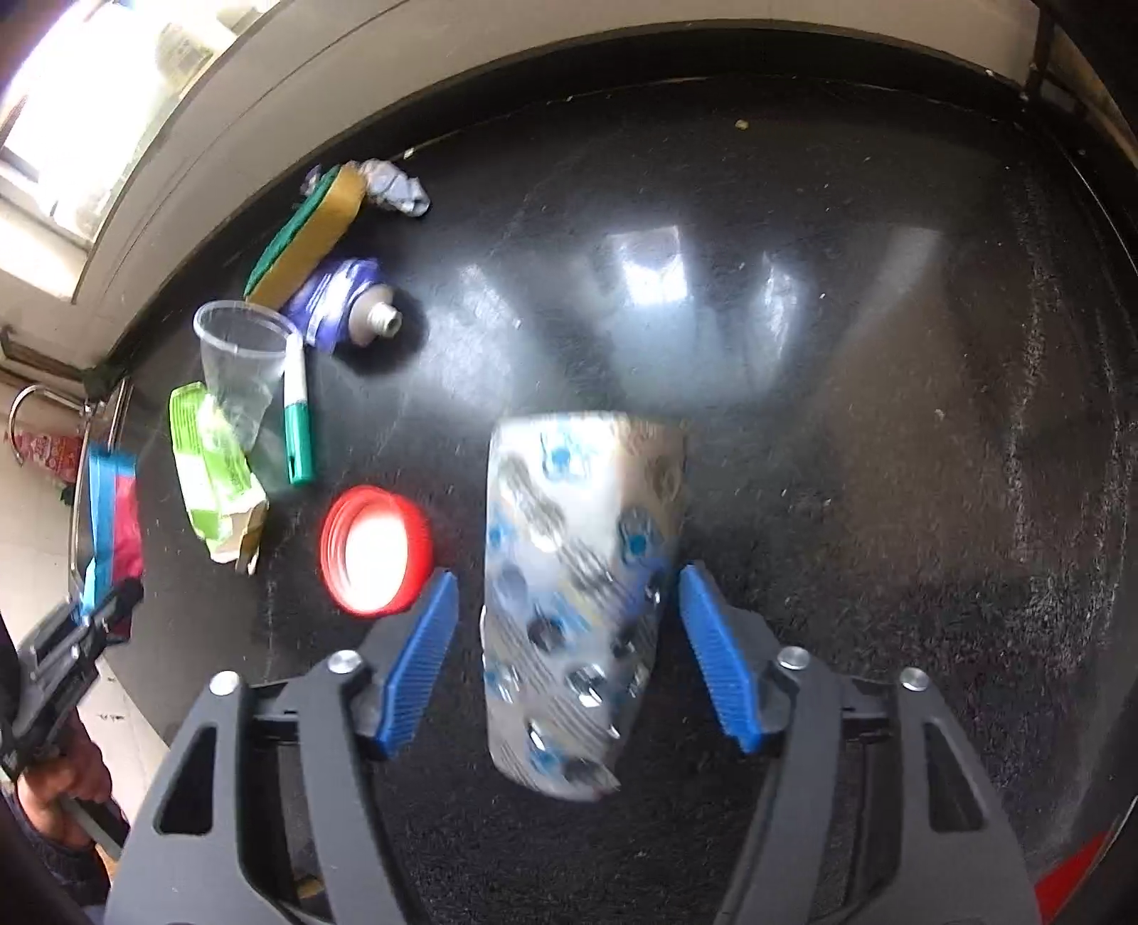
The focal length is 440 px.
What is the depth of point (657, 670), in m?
0.132
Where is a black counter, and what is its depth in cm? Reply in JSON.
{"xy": [853, 355], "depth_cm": 13.4}
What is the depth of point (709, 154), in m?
0.170
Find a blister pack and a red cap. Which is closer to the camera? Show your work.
Blister pack: at (580, 605), depth: about 9.5 cm
Red cap: at (376, 548), depth: about 16.4 cm
Comparison: 9.5 < 16.4
Answer: blister pack
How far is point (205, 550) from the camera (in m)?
0.223
